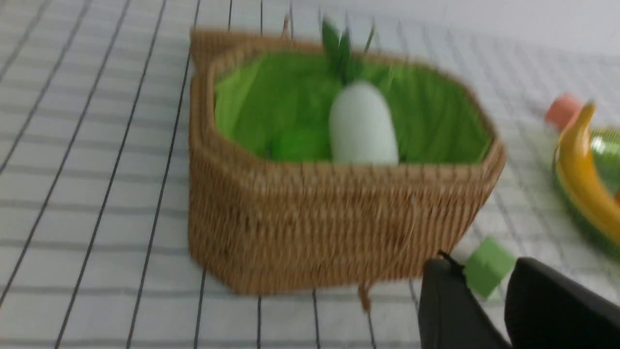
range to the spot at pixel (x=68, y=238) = 14.9 in.
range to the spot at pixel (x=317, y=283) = 15.1 in.
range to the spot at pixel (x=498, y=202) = 20.7 in.
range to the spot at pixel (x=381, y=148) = 14.4 in.
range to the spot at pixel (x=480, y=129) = 15.3 in.
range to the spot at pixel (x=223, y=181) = 12.0 in.
